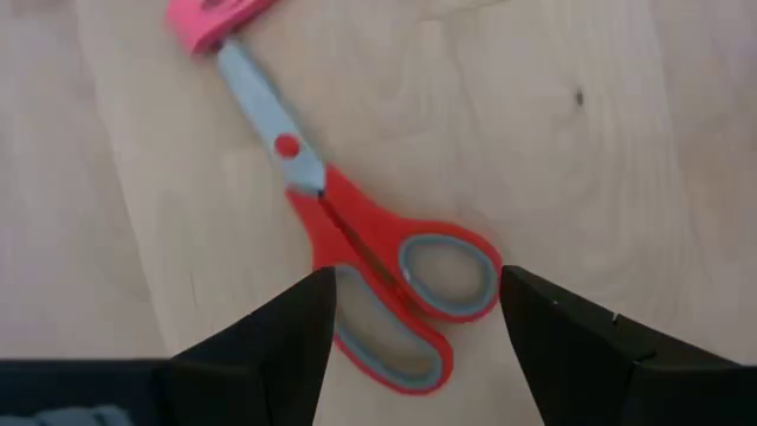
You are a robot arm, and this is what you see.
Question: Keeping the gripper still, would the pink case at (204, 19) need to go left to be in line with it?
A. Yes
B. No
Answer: B

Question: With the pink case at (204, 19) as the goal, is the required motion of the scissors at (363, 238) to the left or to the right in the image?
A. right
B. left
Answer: B

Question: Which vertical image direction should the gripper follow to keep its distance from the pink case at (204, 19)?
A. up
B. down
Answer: B

